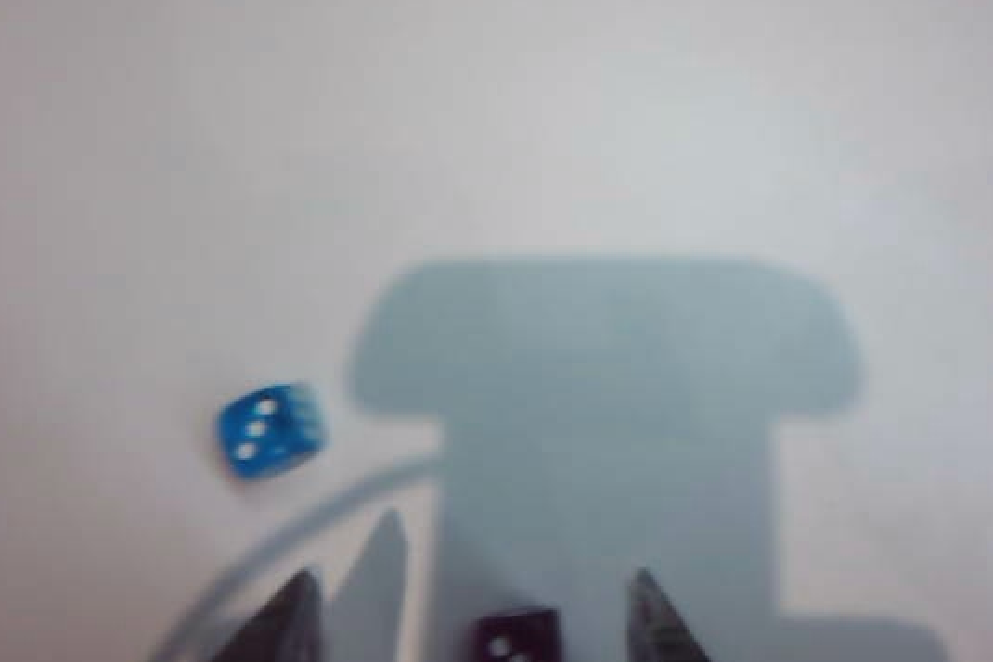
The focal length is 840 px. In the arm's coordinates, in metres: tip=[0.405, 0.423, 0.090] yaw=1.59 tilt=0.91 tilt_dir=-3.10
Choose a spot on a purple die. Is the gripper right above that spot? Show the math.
Purple die: pixel (518, 653)
Where the gripper would land: (506, 568)
Gap right in the image ~ 0.003 m
Gap up in the image ~ -0.011 m
Image right, in the arm's axes = (cos(yaw), sin(yaw)) = (cos(1.59), sin(1.59)) = (-0.019, 1.000)
Image up, in the arm's axes = (-sin(yaw), cos(yaw)) = (-1.000, -0.019)
Move = gap right * image right + gap up * image up = 0.003 * (-0.019, 1.000) + (-0.011) * (-1.000, -0.019) = (0.011, 0.003) m
Goal = tip + move = (0.405, 0.423) + (0.011, 0.003) = (0.416, 0.426) m
Length of the move = sqrt(0.011**2 + 0.003**2) = 0.011 m
Lined up (within 0.02 m)? 0.011 < 0.02, so yes
